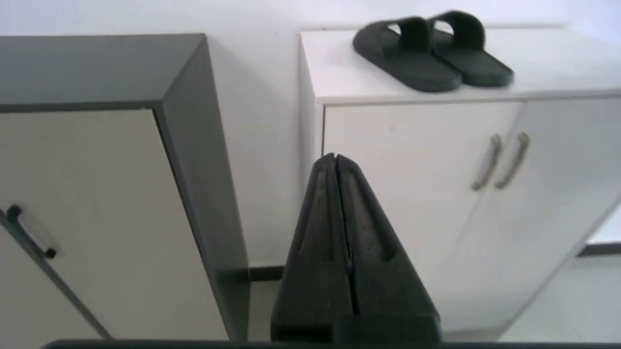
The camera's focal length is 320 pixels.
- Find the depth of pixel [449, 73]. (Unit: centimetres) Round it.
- It's about 33 cm away.
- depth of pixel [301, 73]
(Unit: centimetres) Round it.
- It's about 52 cm away.
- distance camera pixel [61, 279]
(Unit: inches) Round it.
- Looks like 19 in.
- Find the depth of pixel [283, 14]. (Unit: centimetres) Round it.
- Around 50 cm.
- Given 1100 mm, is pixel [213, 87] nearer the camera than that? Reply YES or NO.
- YES.
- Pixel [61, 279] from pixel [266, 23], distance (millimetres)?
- It comes to 509 mm.
